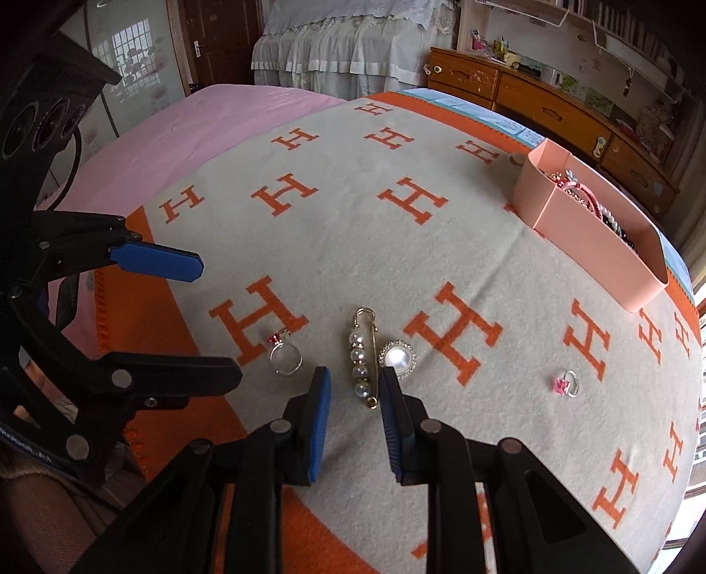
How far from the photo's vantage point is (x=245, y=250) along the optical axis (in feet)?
0.578

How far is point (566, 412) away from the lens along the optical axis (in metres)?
0.111

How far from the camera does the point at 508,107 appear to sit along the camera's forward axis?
73.4cm

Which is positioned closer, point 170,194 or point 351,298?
point 351,298

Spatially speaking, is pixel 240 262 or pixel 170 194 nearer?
pixel 240 262

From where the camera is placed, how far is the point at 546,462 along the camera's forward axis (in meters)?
0.099

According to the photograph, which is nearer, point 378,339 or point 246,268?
point 378,339

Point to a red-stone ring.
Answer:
[285, 356]

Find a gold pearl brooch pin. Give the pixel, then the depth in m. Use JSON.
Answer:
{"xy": [364, 358], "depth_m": 0.134}

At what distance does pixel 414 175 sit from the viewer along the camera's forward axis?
0.723 ft

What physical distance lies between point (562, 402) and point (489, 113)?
0.496 m

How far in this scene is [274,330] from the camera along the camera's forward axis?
0.144 metres

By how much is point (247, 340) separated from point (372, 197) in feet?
0.464

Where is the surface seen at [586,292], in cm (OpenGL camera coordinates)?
(18.2, 0.9, -15.3)

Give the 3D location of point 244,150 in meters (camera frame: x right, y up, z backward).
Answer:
(-0.130, 0.182, -0.263)

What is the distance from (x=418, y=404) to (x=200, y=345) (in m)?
0.123

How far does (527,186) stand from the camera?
17.2 centimetres

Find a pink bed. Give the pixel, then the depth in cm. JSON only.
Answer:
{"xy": [185, 133], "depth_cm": 66.5}

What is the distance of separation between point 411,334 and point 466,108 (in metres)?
0.463

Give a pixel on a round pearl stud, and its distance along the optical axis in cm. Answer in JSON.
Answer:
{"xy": [398, 359], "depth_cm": 13.0}

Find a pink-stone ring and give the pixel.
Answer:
(565, 383)

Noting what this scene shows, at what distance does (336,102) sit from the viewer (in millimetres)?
660

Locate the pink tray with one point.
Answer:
[587,239]
